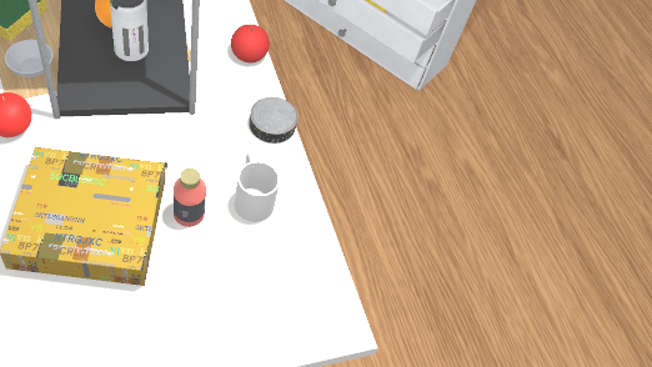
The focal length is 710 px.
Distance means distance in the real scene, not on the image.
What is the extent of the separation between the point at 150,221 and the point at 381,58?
156.6 cm

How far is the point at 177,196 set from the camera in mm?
1081

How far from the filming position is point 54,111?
3.922 ft

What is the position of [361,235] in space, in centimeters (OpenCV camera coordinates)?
(10.1, 15.2, 212.6)

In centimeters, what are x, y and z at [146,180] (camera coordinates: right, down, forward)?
(-28.6, -0.5, 111.6)

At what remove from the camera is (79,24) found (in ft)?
4.341

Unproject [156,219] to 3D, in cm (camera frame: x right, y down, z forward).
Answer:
(-27.1, 5.7, 112.4)

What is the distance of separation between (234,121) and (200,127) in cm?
6.3

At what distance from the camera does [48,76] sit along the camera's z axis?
44.17 inches

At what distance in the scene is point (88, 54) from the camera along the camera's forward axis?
1285mm

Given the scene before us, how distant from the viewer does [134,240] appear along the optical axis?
3.457 feet

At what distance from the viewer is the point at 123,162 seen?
3.694ft

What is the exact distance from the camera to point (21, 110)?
113.8 cm

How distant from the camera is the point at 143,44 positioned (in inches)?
49.92

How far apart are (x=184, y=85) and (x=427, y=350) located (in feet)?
3.489
